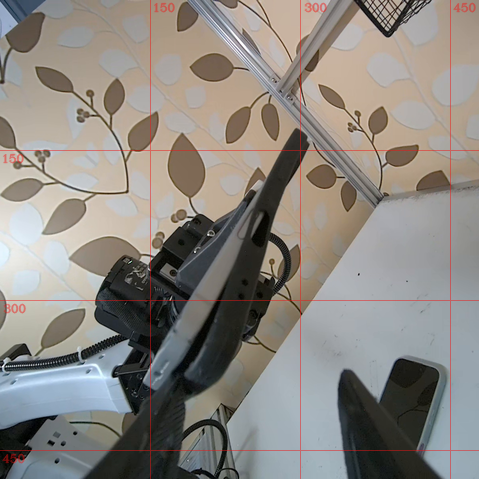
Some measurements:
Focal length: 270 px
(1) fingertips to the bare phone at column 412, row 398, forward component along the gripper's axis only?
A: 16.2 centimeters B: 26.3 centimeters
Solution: A
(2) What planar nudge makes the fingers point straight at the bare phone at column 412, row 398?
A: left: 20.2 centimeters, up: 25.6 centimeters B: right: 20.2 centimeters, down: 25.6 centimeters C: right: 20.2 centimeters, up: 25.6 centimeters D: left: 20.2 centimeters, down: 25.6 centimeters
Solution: B
